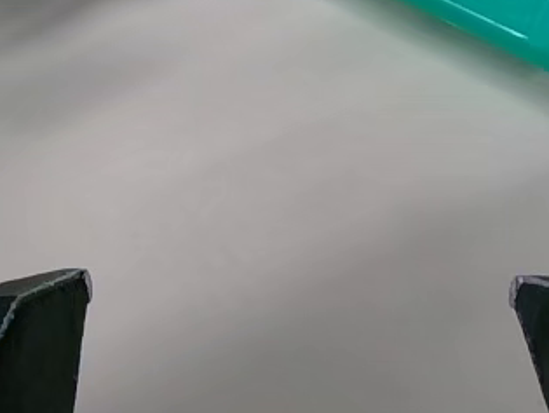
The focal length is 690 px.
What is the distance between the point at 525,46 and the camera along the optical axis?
21.8 centimetres

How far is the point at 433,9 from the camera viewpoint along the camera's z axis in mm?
234

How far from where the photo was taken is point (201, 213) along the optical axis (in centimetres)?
22.8

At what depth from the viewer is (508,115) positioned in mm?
240

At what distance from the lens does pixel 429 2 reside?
23.4cm

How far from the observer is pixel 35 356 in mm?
75

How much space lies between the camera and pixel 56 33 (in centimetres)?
29.7

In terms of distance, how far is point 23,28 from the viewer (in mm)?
302
